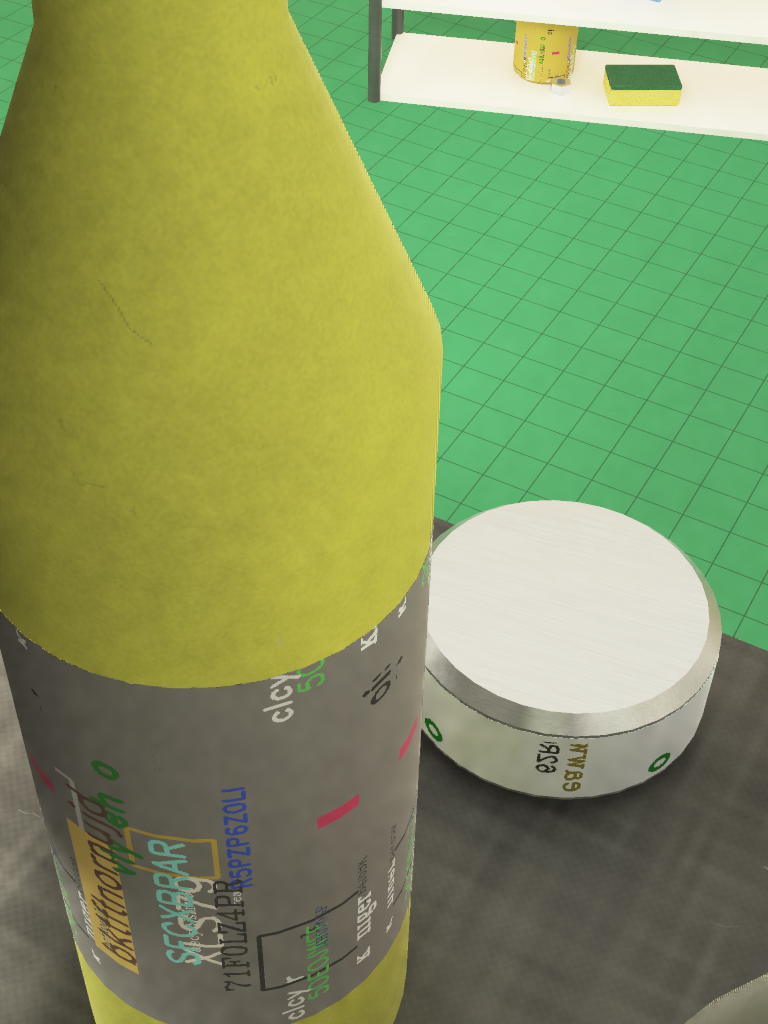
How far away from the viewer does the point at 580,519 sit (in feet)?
1.344

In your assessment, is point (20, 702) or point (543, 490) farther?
point (543, 490)

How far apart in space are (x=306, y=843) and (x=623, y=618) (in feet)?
0.506

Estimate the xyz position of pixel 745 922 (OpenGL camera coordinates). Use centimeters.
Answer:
(8.9, -10.1, -35.8)

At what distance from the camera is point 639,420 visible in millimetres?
1496

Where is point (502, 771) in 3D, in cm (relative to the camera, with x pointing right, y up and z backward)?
(3.1, -6.7, -37.6)

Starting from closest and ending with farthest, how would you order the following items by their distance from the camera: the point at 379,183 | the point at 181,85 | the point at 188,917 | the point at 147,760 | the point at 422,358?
1. the point at 181,85
2. the point at 422,358
3. the point at 147,760
4. the point at 188,917
5. the point at 379,183

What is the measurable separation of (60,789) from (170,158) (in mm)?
122

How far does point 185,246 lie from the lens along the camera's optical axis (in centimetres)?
17.9

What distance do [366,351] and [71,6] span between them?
58 millimetres

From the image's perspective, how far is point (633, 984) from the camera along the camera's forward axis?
13.61 inches

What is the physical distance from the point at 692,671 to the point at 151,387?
0.223 metres

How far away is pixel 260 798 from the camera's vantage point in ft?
0.783

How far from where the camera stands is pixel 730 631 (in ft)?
4.231

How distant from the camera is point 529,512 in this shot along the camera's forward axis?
411 mm

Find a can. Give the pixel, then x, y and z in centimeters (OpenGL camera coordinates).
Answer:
(565, 649), at (4.7, -3.6, -37.5)

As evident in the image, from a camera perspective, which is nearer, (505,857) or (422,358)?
(422,358)

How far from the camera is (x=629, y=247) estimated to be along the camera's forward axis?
67.94 inches
